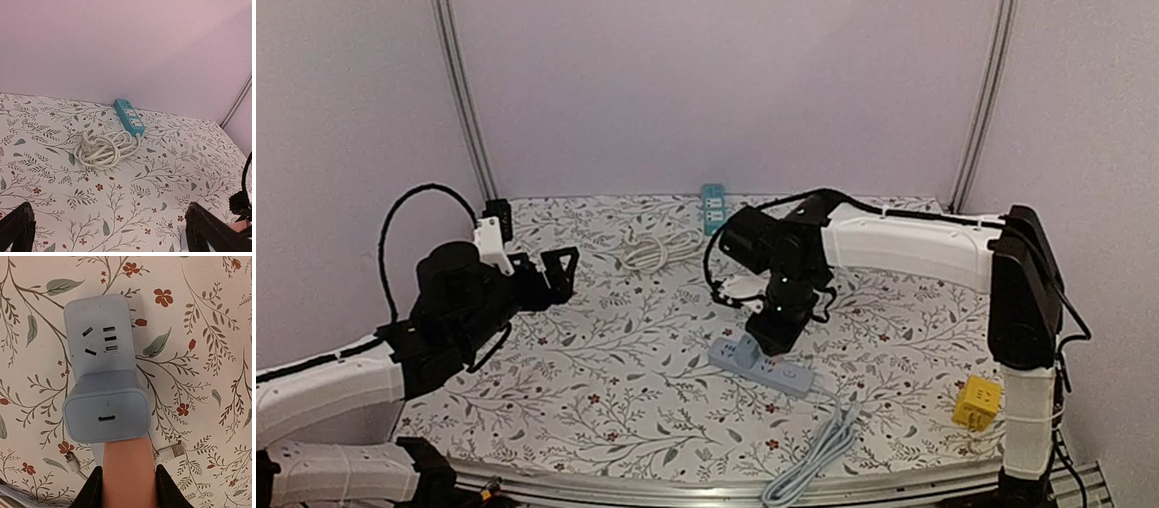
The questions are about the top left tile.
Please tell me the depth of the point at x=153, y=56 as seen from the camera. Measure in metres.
0.554 metres
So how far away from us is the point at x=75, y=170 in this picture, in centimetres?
36.8 centimetres
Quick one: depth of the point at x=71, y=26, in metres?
0.419 metres
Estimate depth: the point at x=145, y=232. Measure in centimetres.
30.7 centimetres
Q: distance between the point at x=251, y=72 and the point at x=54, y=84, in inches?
35.6 inches
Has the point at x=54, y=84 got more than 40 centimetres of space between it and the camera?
Yes
